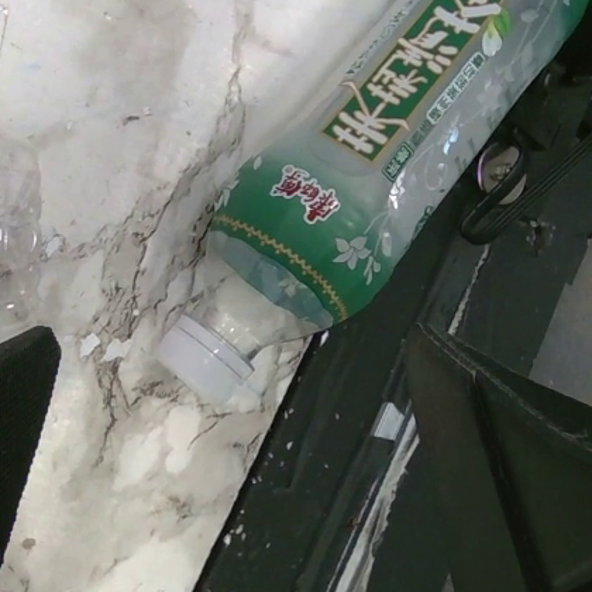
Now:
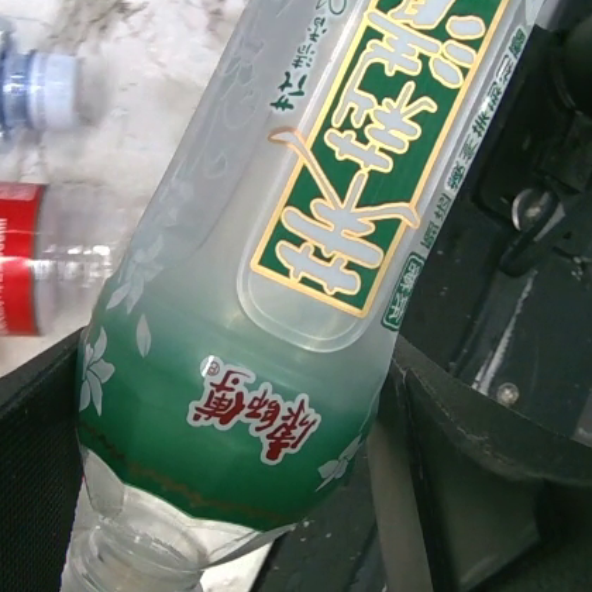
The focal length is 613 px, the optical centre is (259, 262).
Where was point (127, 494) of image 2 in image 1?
moved
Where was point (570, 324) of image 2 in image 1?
[520, 294]
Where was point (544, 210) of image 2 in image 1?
[513, 172]
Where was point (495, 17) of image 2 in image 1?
moved
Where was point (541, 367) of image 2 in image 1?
[492, 340]
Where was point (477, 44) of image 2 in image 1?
moved
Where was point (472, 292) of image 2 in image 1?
[429, 260]
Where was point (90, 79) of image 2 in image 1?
out of view
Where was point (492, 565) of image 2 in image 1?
on the gripper
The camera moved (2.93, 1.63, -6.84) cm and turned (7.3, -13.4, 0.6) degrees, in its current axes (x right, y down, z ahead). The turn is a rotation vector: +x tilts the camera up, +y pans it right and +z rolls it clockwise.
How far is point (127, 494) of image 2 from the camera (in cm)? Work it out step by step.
Match in image 1: it moved, so can't triangulate
Depth ≈ 10.8 cm
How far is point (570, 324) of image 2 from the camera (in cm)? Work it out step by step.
Match in image 1: (520, 294)
Lens distortion: small
Without the rotation = (520, 294) rotated by (-7.3, 13.4, -0.6) degrees = (719, 380)
Disparity in x = 719 - 570 = 149 px
Pixels from centre = 719 - 259 = 460 px
Depth = (focal length × move right - pixels from centre × move ahead) / disparity = (613 × 2.93 - 460 × (-6.84)) / 149 = (1796.09 - (-3146.4)) / 149 = 4942.49 / 149 = 33.2 cm
